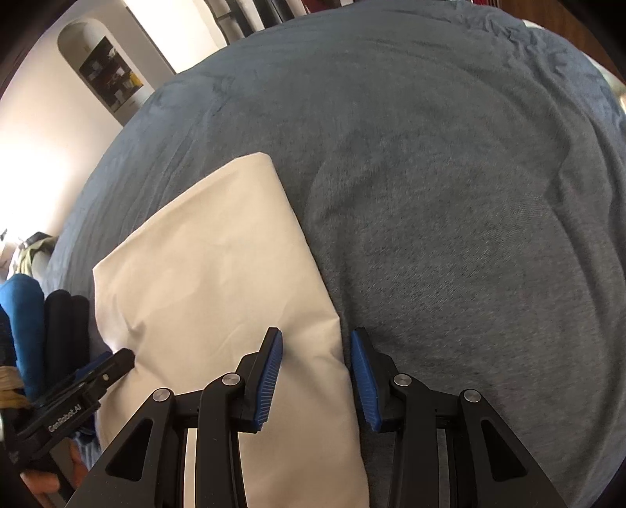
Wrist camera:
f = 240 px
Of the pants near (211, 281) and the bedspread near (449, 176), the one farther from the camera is the pants.
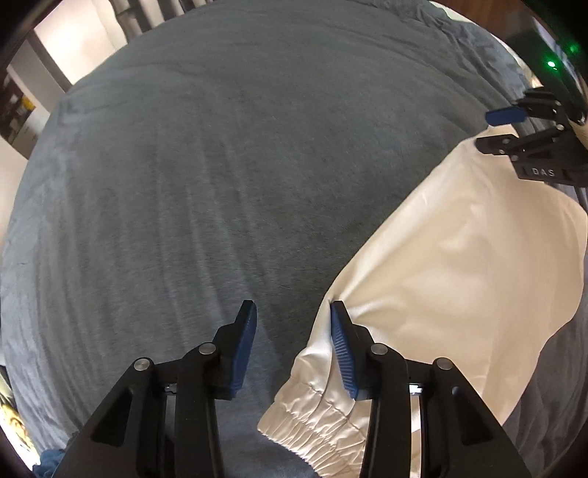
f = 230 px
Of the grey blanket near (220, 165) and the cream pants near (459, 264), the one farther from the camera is the grey blanket.
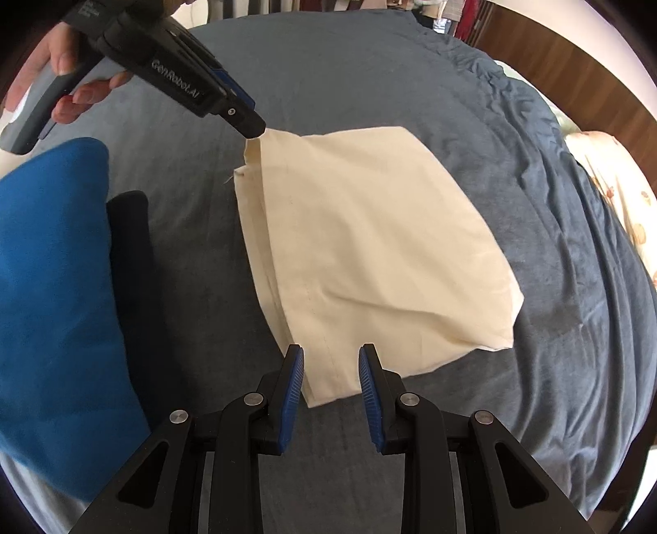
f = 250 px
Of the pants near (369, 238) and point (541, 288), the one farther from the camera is point (541, 288).
